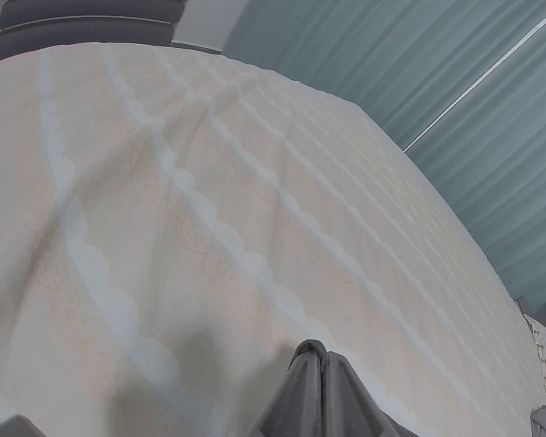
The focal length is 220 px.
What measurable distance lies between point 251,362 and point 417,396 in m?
0.146

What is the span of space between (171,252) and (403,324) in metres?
0.197

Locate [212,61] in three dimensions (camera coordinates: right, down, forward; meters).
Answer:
(-0.115, -0.272, 0.342)

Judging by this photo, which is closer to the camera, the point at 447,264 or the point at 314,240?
the point at 314,240

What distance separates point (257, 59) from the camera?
1527 mm

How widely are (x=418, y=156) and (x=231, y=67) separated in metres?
1.117

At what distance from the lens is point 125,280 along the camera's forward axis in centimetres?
9.6

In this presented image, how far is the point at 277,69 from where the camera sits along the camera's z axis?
1.436 metres

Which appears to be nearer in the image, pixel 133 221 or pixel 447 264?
pixel 133 221

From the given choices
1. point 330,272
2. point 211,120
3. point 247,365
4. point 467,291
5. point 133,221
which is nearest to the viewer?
point 247,365

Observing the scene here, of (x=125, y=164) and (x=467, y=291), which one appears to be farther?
(x=467, y=291)

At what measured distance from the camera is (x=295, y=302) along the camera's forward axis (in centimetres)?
13.2

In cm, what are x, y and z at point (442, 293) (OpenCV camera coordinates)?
(24.2, 10.6, 24.3)

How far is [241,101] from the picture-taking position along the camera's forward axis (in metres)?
0.285

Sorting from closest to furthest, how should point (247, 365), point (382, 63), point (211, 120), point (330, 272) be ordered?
point (247, 365) < point (330, 272) < point (211, 120) < point (382, 63)

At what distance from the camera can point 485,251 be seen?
0.918 meters

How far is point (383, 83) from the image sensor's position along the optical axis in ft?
3.418

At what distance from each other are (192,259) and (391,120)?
1.324 meters

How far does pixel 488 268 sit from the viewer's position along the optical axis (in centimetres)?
58.9

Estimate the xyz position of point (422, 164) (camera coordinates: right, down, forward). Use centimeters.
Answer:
(82.4, -33.1, 104.4)

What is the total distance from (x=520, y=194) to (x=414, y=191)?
3.189ft

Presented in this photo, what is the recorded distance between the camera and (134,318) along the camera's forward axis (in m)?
0.088

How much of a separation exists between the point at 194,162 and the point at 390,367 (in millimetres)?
220
